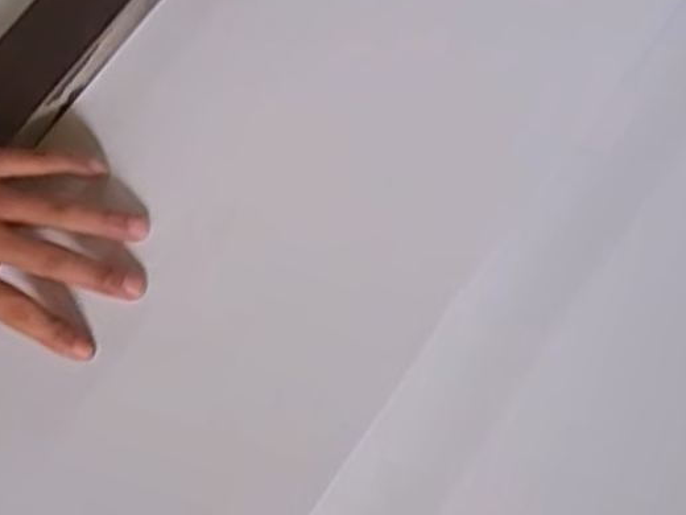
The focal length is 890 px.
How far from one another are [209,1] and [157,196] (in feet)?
0.462

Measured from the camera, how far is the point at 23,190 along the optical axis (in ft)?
1.734

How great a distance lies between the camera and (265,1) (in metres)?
0.633

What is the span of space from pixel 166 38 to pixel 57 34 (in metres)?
0.077

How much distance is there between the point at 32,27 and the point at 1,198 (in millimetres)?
119

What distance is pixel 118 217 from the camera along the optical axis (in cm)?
54.7

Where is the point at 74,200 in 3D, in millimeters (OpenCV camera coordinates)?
(-160, -34, 538)

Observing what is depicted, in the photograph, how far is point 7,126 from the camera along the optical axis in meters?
0.550

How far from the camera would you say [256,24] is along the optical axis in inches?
24.88

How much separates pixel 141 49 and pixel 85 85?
5.3cm

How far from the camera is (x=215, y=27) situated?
2.058 ft

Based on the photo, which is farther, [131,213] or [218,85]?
[218,85]

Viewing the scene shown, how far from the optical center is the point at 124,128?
1.993ft

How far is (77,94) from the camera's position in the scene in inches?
22.82

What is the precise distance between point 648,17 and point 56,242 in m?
0.429

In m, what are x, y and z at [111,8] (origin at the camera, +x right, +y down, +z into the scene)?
(-0.147, -0.158, 0.578)

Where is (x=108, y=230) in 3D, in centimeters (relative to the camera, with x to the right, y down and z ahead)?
(-14.1, -1.6, 54.5)

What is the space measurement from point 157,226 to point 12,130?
4.27 inches

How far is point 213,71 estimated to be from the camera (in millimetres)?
625
